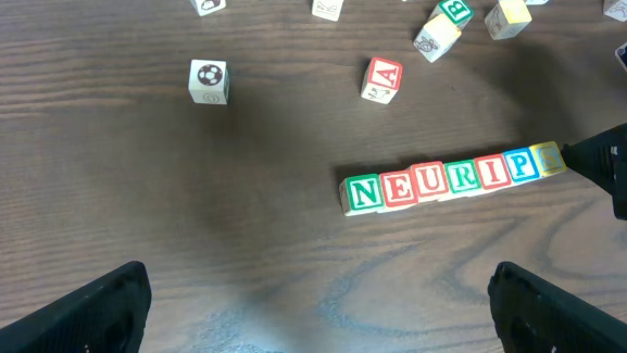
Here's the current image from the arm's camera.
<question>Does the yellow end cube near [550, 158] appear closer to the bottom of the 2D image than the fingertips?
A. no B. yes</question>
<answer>A</answer>
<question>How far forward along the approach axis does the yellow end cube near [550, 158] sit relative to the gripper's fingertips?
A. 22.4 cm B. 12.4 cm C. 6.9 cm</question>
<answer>A</answer>
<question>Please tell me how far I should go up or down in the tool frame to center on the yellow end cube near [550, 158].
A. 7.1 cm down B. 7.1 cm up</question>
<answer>A</answer>
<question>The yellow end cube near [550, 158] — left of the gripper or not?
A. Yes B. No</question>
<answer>B</answer>
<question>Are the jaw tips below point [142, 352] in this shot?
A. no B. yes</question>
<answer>A</answer>
